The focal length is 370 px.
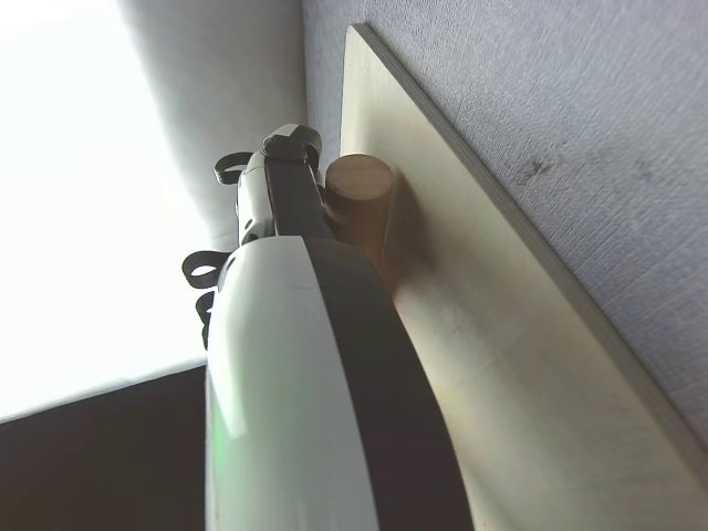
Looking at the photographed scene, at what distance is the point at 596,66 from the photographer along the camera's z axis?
64 mm

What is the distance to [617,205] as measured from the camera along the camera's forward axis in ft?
0.225

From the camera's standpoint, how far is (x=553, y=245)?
87mm

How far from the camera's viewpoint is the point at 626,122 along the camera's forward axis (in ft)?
0.205
